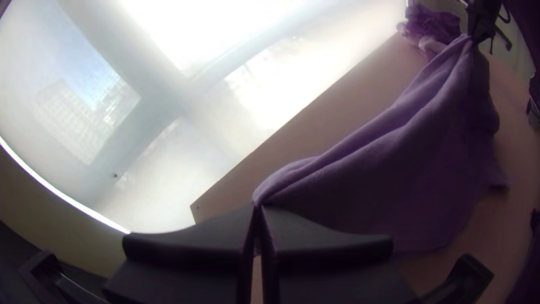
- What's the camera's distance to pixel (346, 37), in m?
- 0.627 m
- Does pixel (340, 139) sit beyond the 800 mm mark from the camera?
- no
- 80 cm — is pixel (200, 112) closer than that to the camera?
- yes
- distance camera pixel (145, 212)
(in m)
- 0.648 m
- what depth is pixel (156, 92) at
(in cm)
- 47.0 cm
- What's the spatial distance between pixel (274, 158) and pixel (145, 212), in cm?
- 55.1 cm
